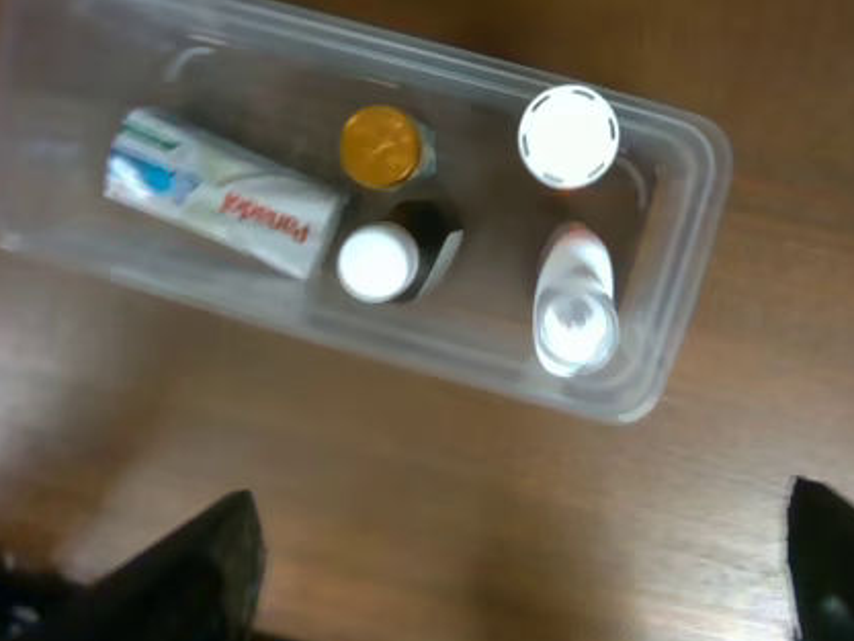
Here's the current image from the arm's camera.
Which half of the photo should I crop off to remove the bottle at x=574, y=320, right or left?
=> right
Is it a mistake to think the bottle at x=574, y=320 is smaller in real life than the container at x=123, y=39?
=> no
